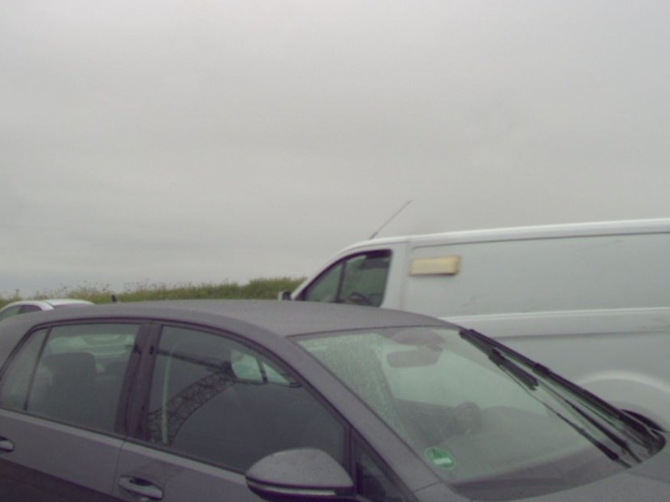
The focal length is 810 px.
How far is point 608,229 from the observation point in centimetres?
547

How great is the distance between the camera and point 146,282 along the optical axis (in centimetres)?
3613

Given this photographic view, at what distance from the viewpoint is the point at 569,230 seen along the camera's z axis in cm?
561

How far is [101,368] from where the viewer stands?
437cm

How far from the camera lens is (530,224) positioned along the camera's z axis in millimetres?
5663

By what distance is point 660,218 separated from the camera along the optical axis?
207 inches
